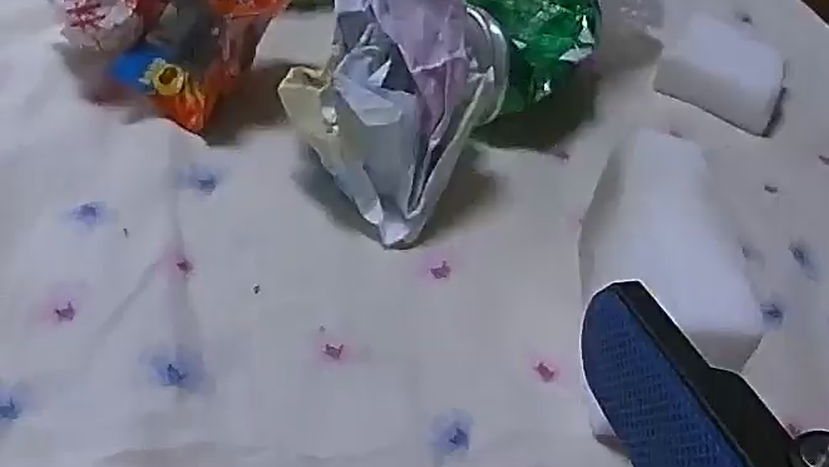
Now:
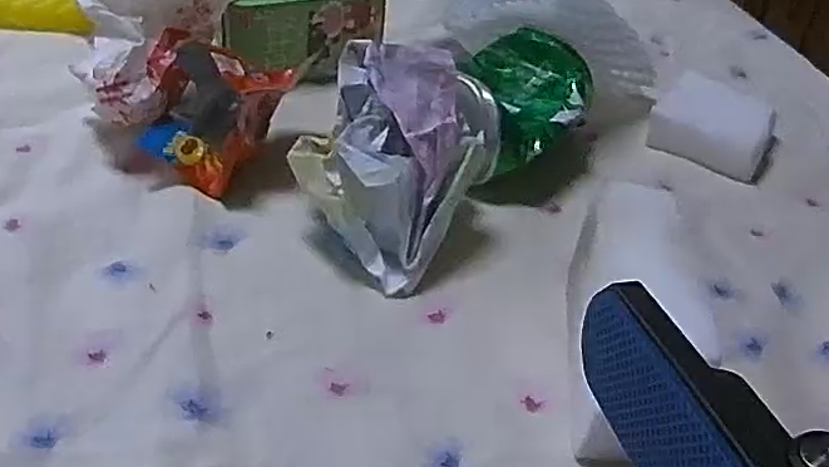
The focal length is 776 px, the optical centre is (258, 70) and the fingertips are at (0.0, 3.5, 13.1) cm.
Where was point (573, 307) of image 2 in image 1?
[586, 269]
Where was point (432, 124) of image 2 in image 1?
[440, 58]
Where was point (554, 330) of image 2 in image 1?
[567, 292]
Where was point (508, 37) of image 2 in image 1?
out of view
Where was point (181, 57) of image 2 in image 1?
out of view
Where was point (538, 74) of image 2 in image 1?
[545, 8]
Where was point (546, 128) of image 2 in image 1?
[556, 67]
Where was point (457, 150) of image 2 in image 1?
[465, 87]
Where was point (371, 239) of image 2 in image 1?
[369, 182]
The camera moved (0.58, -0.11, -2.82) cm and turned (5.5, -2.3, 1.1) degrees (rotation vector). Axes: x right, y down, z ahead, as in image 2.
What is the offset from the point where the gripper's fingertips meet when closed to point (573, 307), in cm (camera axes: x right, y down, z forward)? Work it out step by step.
Match in image 1: (586, 269)
Lens distortion: large, but it has little effect on this depth
Corrected for the turn = (586, 269) rotated by (-5.5, 2.3, -1.1) degrees = (639, 348)
Parallax in x = 639 - 573 = 66 px
Pixels from centre = 639 - 258 = 381 px
Depth = (focal length * move right - pixels from centre * move ahead) / parallax = (776 * 0.58 - 381 * (-2.82)) / 66 = (450.08 - (-1074.42)) / 66 = 1524.5 / 66 = 23.1 cm
Right of the camera ≈ 10.3 cm
Down from the camera ≈ 7.7 cm
From the fingertips = (right, down, depth) - fingertips = (10.3, 7.7, 23.1) - (0.0, 3.5, 13.1) = (10.3, 4.2, 10.0) cm
Between the fingers? no
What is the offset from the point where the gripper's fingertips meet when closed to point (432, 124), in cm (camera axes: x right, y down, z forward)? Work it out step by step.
Match in image 1: (440, 58)
Lens distortion: small
Corrected for the turn = (440, 58) rotated by (-5.5, 2.3, -1.1) degrees = (474, 129)
Parallax in x = 474 - 432 = 42 px
Pixels from centre = 474 - 258 = 216 px
Depth = (focal length * move right - pixels from centre * move ahead) / parallax = (776 * 0.58 - 216 * (-2.82)) / 42 = (450.08 - (-609.12)) / 42 = 1059.2 / 42 = 25.2 cm
Right of the camera = (x - centre x) * depth / focal length = (432 - 258) * 25.2 / 776 = 5.7 cm
Down from the camera = (y - centre y) * depth / focal length = (124 - 70) * 25.2 / 776 = 1.8 cm
From the fingertips = (right, down, depth) - fingertips = (5.7, 1.8, 25.2) - (0.0, 3.5, 13.1) = (5.7, -1.7, 12.1) cm
Between the fingers? no
